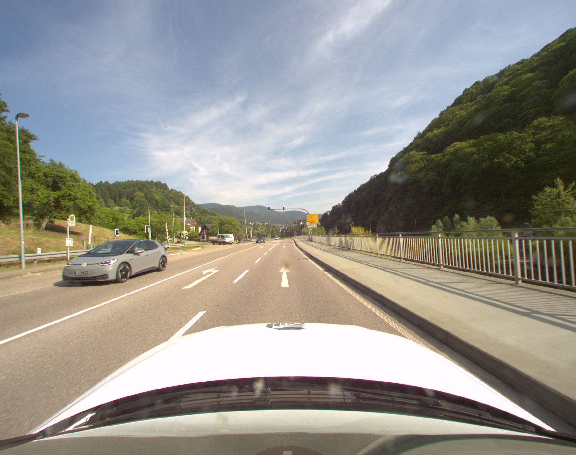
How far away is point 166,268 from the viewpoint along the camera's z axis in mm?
11210

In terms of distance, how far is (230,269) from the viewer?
36.5ft

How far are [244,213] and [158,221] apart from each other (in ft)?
110

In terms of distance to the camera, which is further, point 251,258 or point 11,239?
point 11,239

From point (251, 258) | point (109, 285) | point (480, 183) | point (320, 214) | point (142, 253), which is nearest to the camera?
point (109, 285)

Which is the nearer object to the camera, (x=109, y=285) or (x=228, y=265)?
(x=109, y=285)

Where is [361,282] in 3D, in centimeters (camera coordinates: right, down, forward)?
(207, 153, 668)

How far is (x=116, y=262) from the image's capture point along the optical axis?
8.44 metres

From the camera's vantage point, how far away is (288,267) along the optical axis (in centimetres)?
1152

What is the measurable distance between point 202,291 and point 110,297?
2374 millimetres

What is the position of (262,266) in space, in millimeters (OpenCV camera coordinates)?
(-1314, 1996, 11916)

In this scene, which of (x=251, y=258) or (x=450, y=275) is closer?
(x=450, y=275)

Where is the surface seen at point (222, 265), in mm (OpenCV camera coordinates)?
(-3644, 2071, 12754)

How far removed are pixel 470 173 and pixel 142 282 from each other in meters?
97.4

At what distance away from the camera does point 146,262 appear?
31.6 ft

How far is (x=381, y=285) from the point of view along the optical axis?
6.10 metres

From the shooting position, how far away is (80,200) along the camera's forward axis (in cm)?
2924

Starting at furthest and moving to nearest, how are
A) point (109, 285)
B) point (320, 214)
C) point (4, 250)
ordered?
point (320, 214)
point (4, 250)
point (109, 285)

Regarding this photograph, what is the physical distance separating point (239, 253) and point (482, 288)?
61.7 ft

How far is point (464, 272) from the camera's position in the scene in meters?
6.96

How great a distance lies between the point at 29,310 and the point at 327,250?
17.0m

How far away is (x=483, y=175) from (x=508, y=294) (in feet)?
301

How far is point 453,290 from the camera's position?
5.18m
